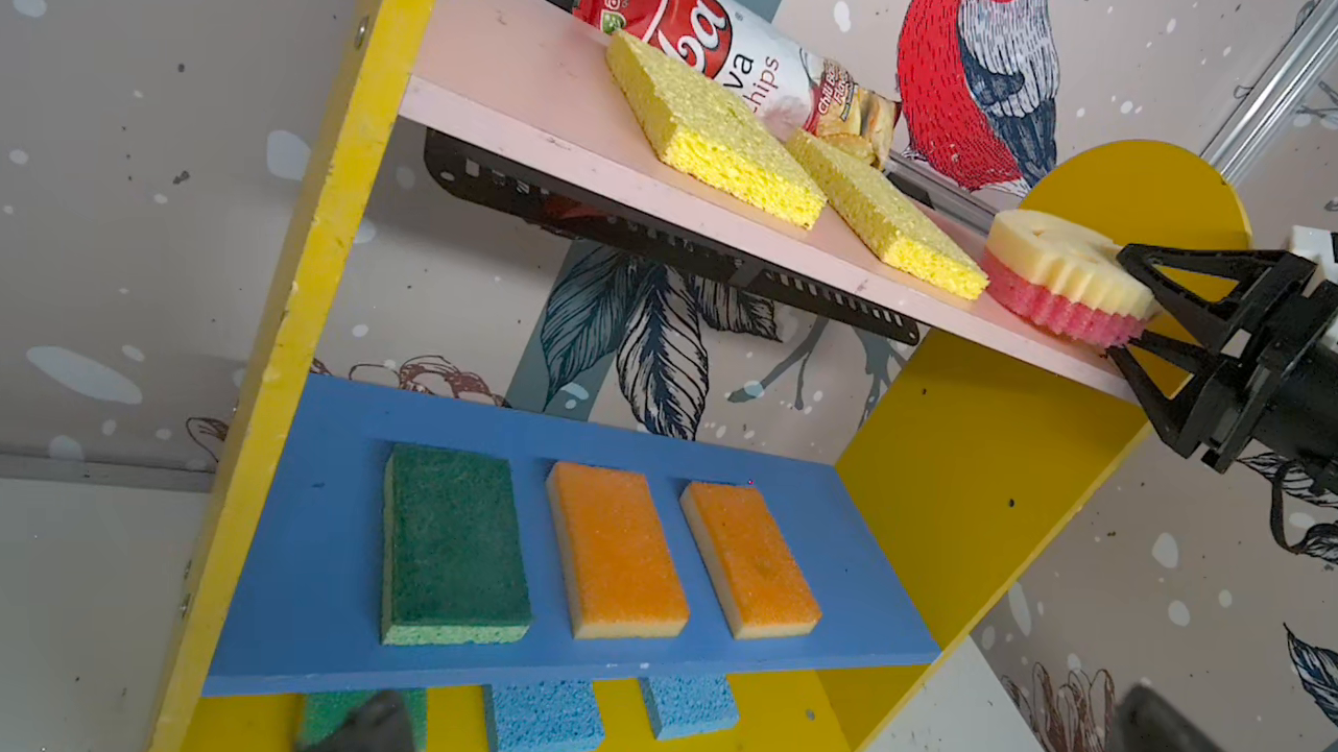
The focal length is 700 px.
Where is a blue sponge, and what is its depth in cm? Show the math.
Location: (543, 720)
Edges: (486, 726), (600, 714)
Size in pixels = √((600 - 486)² + (726 - 714)²) = 115 px
Real size ≈ 7.7 cm
Distance = focal length · real size / size in pixels = 700 · 7.7 / 115 = 46.9 cm
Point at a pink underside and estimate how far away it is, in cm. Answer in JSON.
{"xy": [1044, 308], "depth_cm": 39.8}
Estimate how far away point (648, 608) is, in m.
0.426
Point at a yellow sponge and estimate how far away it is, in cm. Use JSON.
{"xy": [702, 129], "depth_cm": 27.4}
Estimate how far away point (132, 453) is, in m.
0.523
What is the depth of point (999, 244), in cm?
41.3
